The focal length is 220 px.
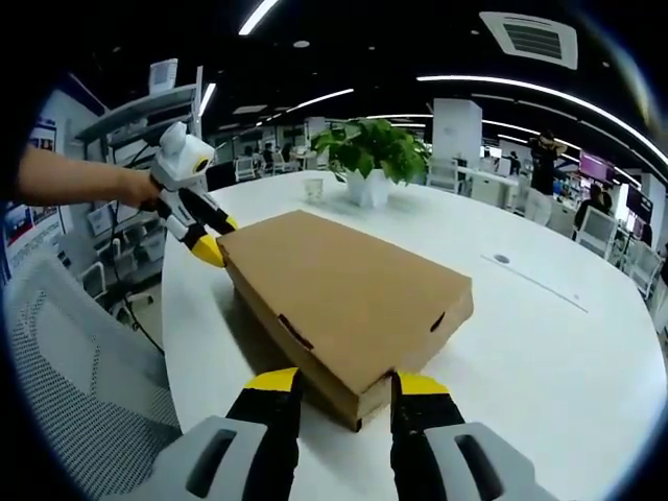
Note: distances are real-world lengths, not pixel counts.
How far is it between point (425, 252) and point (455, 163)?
9.864ft

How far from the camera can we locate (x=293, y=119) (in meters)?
5.269

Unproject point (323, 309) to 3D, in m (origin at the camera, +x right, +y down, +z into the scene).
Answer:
(-0.014, 0.028, 0.147)

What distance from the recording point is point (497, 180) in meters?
2.235

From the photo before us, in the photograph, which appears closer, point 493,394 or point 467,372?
point 493,394

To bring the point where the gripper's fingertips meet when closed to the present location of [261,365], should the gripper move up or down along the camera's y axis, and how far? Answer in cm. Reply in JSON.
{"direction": "down", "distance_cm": 5.0}

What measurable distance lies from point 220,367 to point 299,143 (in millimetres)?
6657

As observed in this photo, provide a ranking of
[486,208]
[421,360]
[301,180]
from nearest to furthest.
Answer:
[421,360] → [486,208] → [301,180]

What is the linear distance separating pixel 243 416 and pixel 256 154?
637.0 centimetres

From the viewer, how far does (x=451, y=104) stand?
3.730 metres

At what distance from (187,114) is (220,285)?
323.4cm

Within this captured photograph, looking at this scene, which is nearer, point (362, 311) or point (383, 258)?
point (362, 311)

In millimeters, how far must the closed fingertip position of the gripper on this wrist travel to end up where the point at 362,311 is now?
32

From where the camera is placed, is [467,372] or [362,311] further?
[467,372]

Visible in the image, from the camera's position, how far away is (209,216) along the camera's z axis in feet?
0.936

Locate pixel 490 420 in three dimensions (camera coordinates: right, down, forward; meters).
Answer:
(0.141, 0.146, 0.139)

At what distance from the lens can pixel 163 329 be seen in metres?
0.242

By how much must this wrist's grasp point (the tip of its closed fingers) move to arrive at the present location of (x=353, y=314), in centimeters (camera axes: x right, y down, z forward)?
(-0.5, -2.5, 1.5)

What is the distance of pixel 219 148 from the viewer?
4.785 m

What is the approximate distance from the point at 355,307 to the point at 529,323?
29.4cm

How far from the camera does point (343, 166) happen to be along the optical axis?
2.094 ft

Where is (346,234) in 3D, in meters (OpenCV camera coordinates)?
(0.003, -0.039, 0.250)

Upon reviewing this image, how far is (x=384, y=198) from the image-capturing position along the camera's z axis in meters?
0.717

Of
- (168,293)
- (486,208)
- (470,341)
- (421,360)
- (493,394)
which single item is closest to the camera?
(421,360)

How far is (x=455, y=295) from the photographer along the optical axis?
0.510 feet

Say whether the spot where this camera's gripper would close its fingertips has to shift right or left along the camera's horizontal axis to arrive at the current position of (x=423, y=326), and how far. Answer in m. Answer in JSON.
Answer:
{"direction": "right", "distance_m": 0.040}

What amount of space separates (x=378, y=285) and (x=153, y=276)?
2559mm
